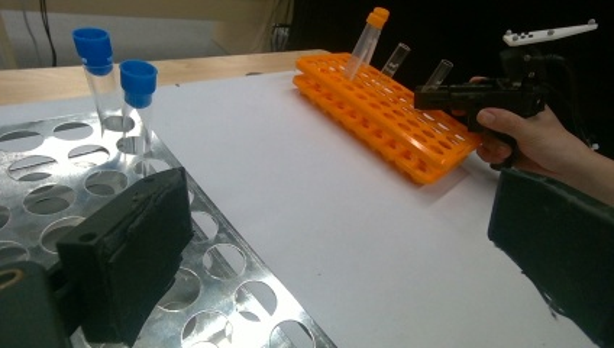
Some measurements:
**In the actual world, the blue cap located at (136,71) is how far from the orange rack located at (420,139)? A rough figure will do.**
12 inches

**How far off is the orange-capped tube located at (364,51) from whoever took this picture? A rough figure will do.**
16 inches

**Need to know how long the blue cap located at (136,71) is before moving on. A rough figure will do.**
1 inch

**Which is the closer of the two, the orange rack or the blue cap located at (136,71)?**
The blue cap

